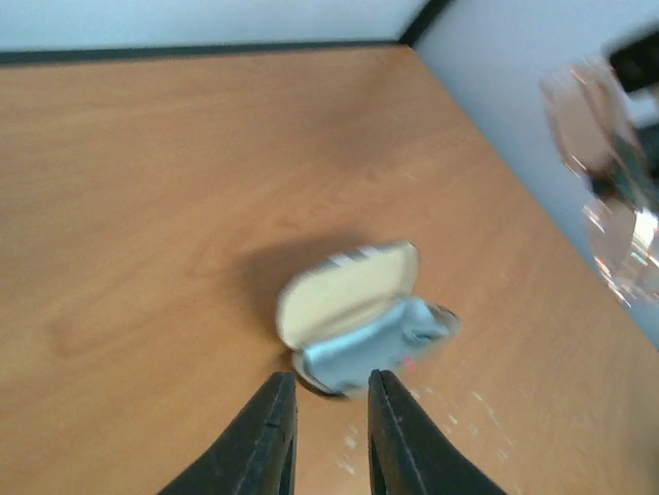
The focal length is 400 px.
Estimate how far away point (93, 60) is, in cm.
33.9
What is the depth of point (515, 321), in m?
0.48
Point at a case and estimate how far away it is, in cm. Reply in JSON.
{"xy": [351, 319], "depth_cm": 33.2}
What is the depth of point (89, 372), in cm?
22.7
